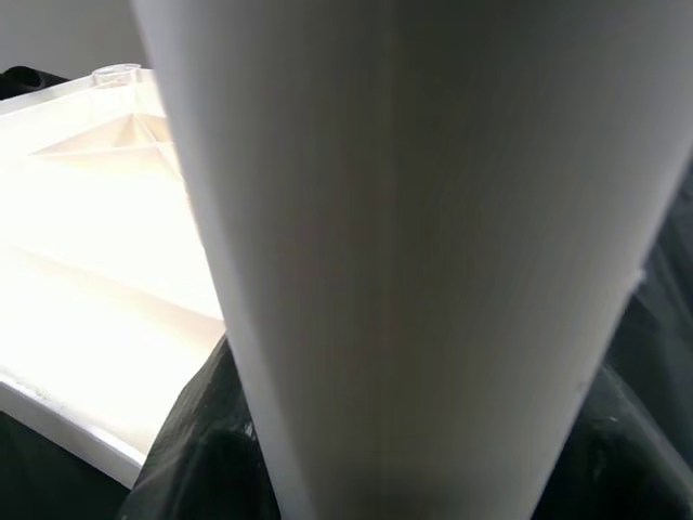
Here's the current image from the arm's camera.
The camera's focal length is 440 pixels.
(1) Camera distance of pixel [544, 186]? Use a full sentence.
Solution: Pixel [544, 186] sits 2 in from the camera.
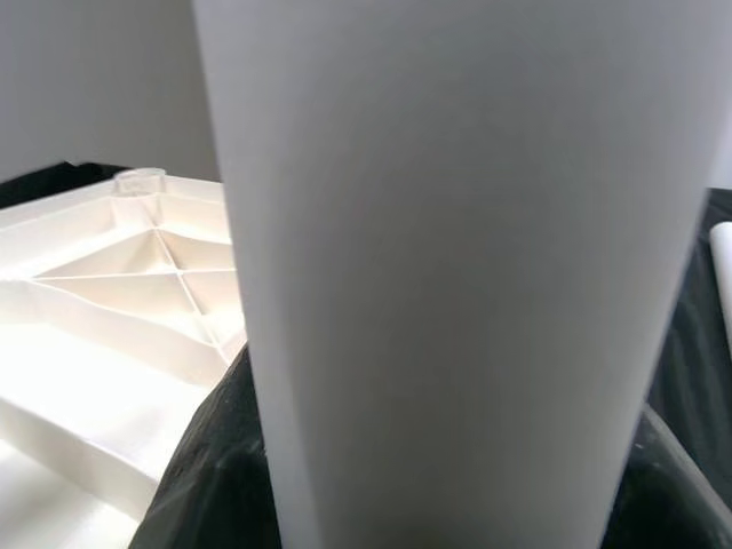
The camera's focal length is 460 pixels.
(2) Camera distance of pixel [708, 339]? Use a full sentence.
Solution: Pixel [708, 339] sits 11 in from the camera.
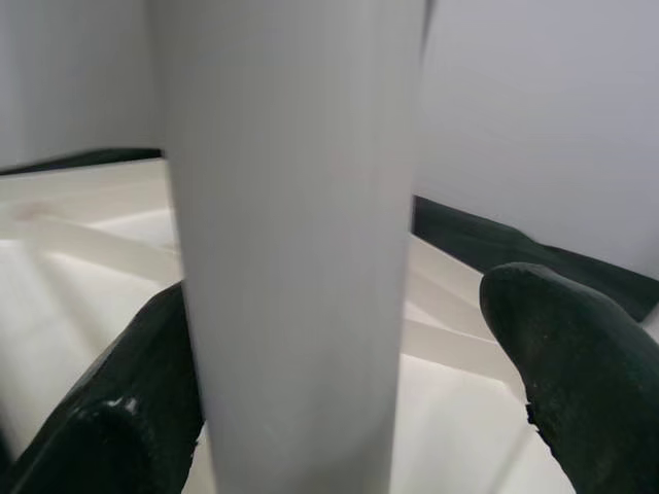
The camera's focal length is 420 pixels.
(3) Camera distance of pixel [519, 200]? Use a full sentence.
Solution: Pixel [519, 200] sits 20 in from the camera.
